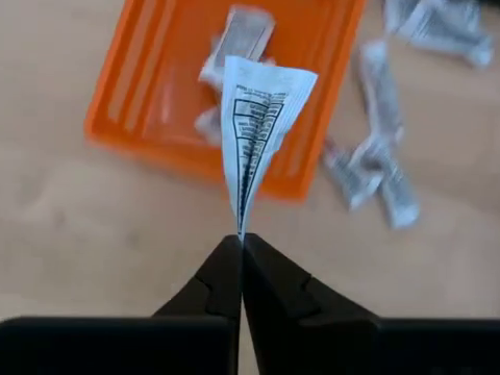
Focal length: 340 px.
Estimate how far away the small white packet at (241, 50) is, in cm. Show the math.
True size: about 2.6 cm
Edges: (220, 40), (258, 58)
Apparent size = sqrt((258 - 220)^2 + (58 - 40)^2) = 42 px
Depth = focal length * true size / apparent size = 340 * 2.6 / 42 = 21.0 cm
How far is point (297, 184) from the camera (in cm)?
16.2
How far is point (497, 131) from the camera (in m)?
0.215
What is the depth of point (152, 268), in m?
0.213
